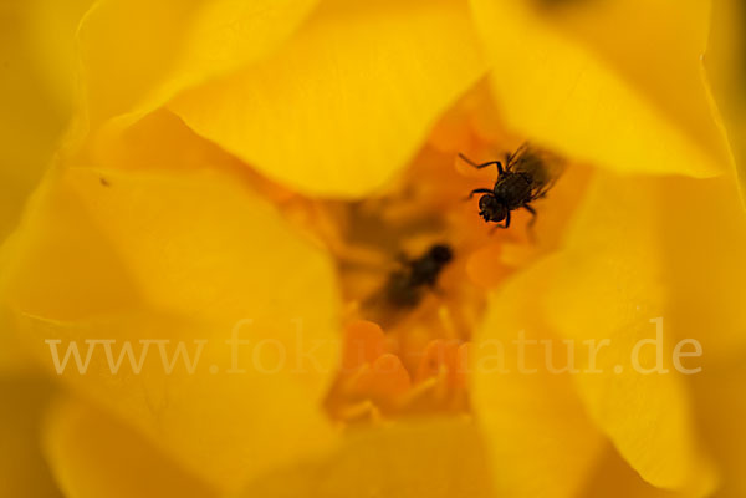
Q: Give the depth of the spot at column 14, row 153 relative to the camera.
A: 112 mm, roughly.
Q: For this image, determine the depth of the black fly seen at column 515, row 184.
A: 111 mm or so.
Q: How far is the yellow petal seen at column 624, row 315 from where the picture was taken?
A: The camera is 97 mm from the yellow petal seen at column 624, row 315.
Q: If I drew a straight line from the black fly seen at column 515, row 184 to the yellow petal seen at column 624, row 315, how long would it be?
A: Best guess: 17 mm.
Q: What distance is the spot at column 77, row 279 from the camera at?
A: The depth is 102 mm.
